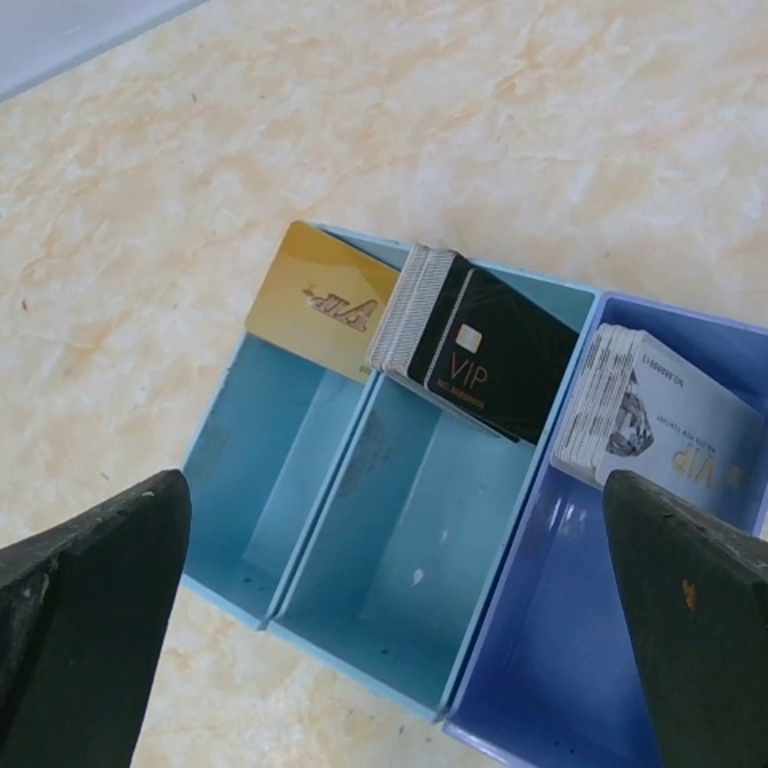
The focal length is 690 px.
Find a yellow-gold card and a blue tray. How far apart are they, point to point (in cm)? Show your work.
Yellow-gold card: at (317, 311), depth ≈ 31.0 cm
Blue tray: at (383, 607), depth ≈ 32.4 cm
Gap across the image ≈ 14.0 cm
Depth gap = 32.4 - 31.0 = 1.4 cm
Straight-line distance = √(gap across the image² + depth gap²) = √(14.0² + 1.4²) = 14.1 cm
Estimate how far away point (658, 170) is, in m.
0.347
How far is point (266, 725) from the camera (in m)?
0.333
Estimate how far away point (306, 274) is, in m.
0.309
